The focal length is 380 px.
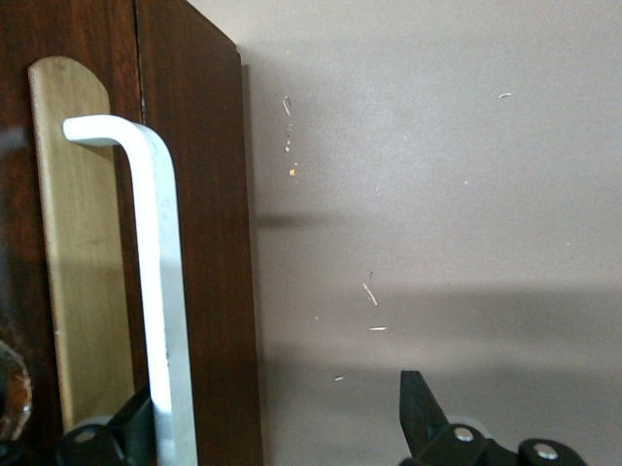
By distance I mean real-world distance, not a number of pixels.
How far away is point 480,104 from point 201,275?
0.193 metres

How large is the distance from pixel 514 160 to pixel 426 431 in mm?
176

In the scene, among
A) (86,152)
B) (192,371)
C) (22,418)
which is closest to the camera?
(22,418)

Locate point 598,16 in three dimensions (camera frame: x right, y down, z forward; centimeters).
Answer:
(15.7, -12.3, 20.8)

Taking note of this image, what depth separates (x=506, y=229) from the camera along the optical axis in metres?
0.230

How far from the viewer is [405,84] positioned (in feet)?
0.783

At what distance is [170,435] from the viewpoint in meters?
0.123

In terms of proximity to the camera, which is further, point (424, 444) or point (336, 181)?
point (336, 181)

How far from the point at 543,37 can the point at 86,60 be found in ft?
0.772

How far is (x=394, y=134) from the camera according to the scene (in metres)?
0.243

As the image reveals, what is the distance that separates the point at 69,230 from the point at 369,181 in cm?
17.6

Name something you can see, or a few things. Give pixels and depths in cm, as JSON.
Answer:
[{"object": "handle", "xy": [160, 291], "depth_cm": 11.9}]

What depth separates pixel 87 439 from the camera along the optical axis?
0.104m

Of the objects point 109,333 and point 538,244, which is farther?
point 538,244

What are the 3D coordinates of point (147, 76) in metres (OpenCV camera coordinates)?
(-0.073, -0.071, 0.164)

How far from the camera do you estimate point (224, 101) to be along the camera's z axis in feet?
0.773

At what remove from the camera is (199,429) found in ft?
0.653

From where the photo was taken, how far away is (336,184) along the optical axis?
0.256 meters
